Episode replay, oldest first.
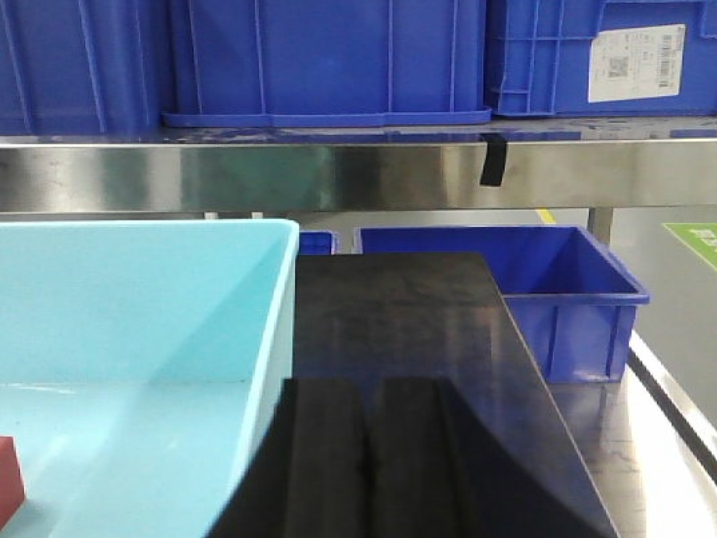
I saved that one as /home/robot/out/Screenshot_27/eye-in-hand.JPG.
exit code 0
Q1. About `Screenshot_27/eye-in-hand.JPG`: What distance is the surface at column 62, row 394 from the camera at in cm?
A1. about 39 centimetres

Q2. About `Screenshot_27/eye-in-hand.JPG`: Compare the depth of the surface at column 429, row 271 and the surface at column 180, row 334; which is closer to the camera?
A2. the surface at column 180, row 334

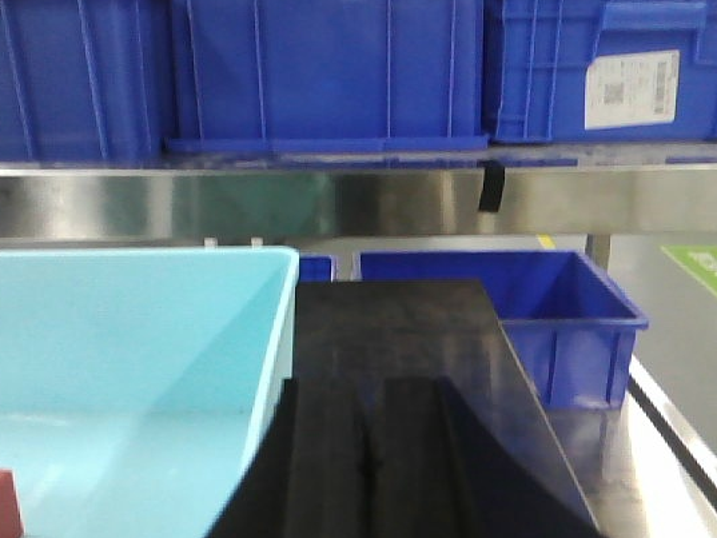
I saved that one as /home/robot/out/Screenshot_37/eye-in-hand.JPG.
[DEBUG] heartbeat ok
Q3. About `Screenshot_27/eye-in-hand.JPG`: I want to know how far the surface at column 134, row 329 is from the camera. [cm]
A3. about 39 centimetres

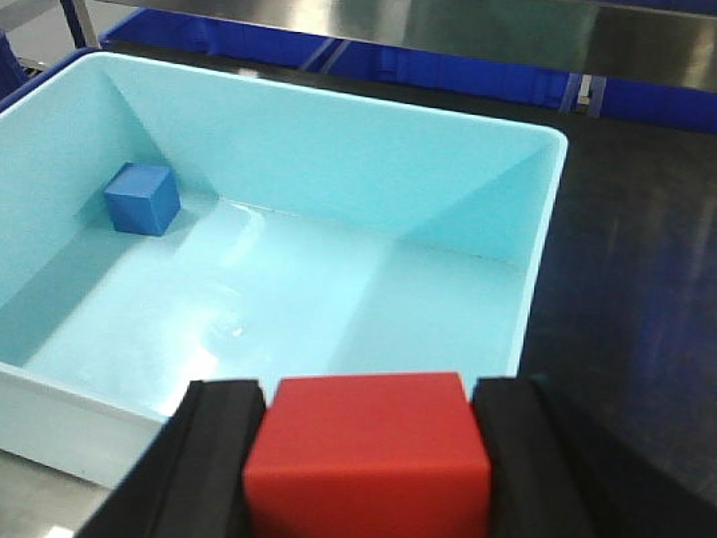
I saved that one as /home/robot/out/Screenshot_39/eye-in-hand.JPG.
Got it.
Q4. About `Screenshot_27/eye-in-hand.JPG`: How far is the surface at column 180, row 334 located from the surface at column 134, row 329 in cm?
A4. about 3 centimetres

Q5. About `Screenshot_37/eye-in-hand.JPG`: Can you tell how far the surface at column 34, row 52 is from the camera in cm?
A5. about 58 centimetres

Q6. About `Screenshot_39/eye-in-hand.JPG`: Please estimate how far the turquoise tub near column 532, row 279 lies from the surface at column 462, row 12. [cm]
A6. about 32 centimetres

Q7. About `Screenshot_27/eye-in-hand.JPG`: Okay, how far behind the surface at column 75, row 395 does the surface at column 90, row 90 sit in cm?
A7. about 20 centimetres

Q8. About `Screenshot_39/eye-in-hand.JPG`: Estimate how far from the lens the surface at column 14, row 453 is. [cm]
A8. about 34 centimetres

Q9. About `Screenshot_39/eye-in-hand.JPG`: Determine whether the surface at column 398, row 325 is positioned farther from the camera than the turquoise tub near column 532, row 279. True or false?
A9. true

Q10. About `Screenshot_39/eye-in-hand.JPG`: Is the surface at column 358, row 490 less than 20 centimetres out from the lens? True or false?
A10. true

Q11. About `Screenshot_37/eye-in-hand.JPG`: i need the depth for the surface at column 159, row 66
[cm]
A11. about 67 centimetres

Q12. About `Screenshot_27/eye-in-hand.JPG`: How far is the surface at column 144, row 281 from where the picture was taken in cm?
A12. about 38 centimetres

